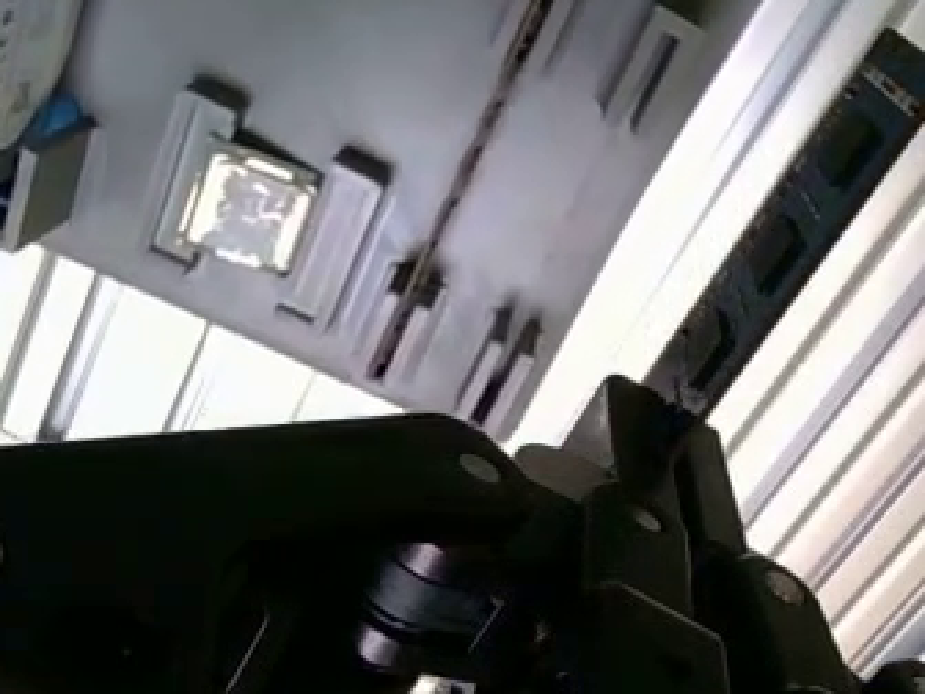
Q1. Figure out the length of the ram seen at <807, 207>. (Unit: metres) No need to be exact.
A1. It measures roughly 0.05 metres.

Q2. Let me know the depth of the ram seen at <807, 207>. (Unit: metres) No need to be exact.
A2. Estimated at 0.14 metres.

